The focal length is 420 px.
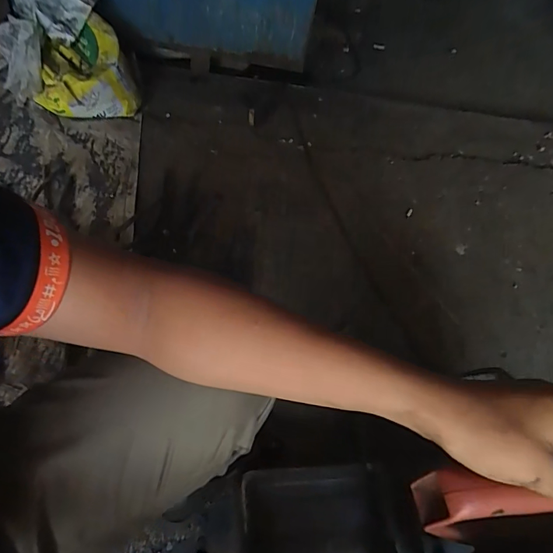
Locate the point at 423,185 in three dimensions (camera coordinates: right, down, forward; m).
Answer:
(0.417, -0.256, 1.256)

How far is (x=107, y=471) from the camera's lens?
340mm

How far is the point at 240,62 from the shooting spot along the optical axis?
1.620 m

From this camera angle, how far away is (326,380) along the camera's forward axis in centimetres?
27.9

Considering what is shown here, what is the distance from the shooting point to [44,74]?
4.346 ft

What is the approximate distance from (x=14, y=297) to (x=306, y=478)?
1.934 ft

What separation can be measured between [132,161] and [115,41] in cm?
50.2

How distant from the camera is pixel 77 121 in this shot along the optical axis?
4.360 ft

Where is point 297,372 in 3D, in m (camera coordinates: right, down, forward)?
(0.014, 0.066, 0.282)

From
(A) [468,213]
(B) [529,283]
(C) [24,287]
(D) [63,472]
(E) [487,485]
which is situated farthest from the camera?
(A) [468,213]

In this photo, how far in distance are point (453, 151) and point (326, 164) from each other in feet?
1.278

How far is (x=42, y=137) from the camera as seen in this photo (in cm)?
128.8

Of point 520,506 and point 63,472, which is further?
point 63,472

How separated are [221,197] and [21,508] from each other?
944 mm

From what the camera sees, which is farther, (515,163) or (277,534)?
(515,163)

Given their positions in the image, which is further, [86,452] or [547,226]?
[547,226]

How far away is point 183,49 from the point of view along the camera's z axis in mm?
1649

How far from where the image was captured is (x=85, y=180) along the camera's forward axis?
119.5cm

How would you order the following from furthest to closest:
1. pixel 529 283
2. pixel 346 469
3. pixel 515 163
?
pixel 515 163 → pixel 529 283 → pixel 346 469

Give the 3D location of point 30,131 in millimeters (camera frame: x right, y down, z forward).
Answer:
(-780, -457, 1304)

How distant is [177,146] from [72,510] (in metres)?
1.231

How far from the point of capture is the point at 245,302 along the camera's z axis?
29.9 cm

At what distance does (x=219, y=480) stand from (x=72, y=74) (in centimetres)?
132.7
